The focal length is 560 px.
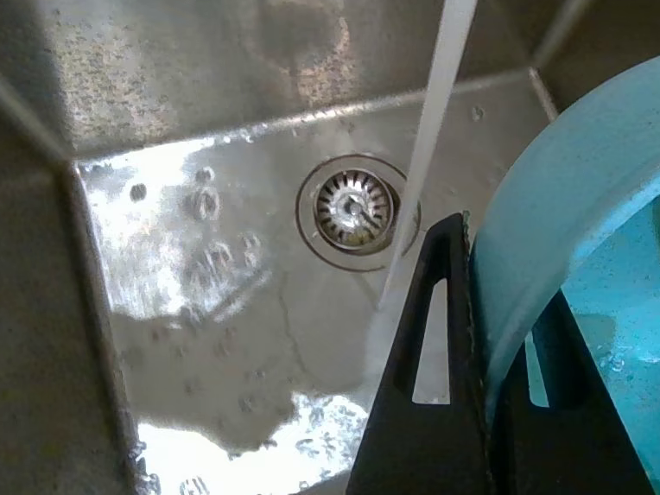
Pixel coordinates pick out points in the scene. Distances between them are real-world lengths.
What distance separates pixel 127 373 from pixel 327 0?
1.081ft

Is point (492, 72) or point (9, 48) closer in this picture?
point (9, 48)

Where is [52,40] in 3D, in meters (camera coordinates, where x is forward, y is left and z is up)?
(0.396, 0.177, 0.134)

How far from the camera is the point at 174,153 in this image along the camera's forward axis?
532mm

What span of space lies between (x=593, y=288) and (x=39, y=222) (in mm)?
402

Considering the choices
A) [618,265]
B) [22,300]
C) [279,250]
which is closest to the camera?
[618,265]

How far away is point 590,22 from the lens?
465 mm

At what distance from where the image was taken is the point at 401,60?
50.3 centimetres

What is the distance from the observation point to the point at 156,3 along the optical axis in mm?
386

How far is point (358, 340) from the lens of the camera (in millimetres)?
496

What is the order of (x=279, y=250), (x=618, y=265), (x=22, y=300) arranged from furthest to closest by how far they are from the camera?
(x=279, y=250) > (x=22, y=300) > (x=618, y=265)

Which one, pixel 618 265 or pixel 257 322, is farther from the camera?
pixel 257 322

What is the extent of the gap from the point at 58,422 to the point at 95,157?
0.243 m

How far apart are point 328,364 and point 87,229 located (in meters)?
0.233

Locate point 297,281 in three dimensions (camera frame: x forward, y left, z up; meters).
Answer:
(0.507, 0.027, -0.030)

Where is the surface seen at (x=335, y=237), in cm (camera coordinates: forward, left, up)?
(51.9, -0.7, 0.9)

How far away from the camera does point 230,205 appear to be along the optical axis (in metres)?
0.523

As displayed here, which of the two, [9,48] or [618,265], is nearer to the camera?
[618,265]

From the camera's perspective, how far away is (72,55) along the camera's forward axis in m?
0.412

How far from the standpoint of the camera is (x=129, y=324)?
49.0 cm

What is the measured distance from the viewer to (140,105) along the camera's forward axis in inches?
18.77

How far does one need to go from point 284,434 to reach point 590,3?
448mm

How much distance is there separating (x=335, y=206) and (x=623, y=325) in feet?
1.265
